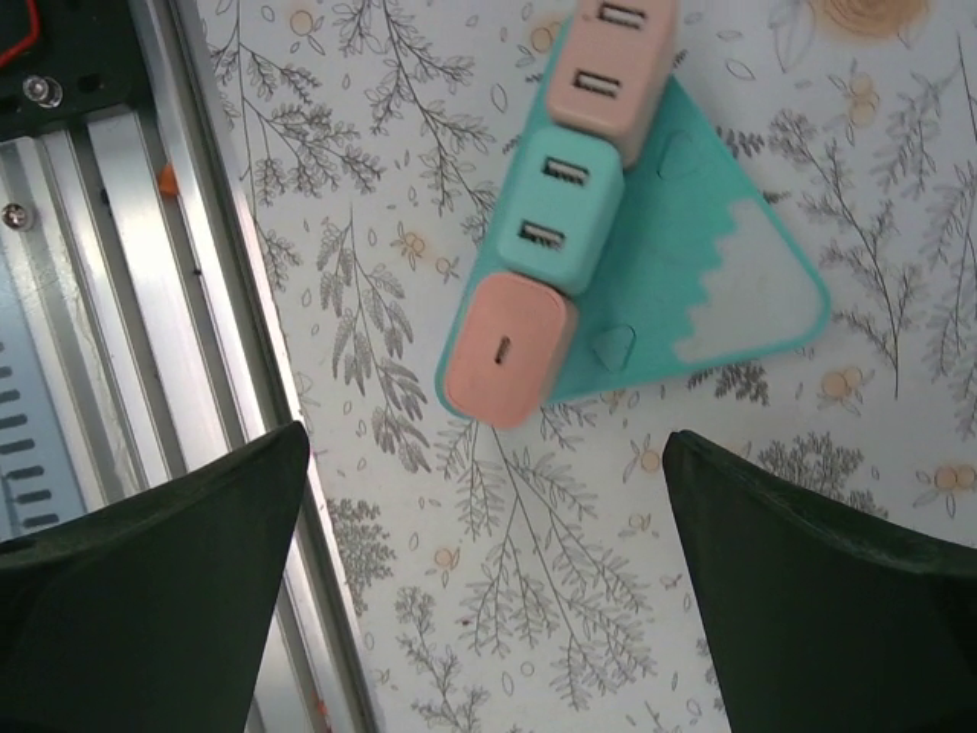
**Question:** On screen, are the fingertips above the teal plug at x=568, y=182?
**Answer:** No.

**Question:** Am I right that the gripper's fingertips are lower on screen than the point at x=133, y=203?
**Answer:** Yes.

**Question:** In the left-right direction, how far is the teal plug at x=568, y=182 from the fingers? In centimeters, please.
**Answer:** right: 2.2

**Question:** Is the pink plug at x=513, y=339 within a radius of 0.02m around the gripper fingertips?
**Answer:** No.

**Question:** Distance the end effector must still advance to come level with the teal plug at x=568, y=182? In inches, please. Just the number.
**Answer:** 2.3

